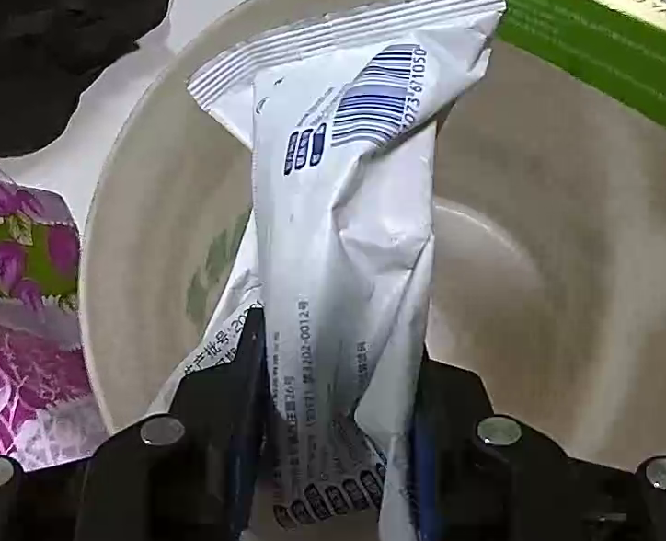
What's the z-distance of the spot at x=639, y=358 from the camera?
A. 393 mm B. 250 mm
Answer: B
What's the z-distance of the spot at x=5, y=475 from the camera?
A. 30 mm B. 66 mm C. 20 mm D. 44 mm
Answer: B
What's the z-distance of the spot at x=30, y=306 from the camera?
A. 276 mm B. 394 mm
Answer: B
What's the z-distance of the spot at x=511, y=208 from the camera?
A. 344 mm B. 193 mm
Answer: A
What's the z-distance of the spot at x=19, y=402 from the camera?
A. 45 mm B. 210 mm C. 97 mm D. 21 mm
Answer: B
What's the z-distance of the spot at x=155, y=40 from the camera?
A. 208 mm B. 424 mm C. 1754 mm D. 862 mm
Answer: D
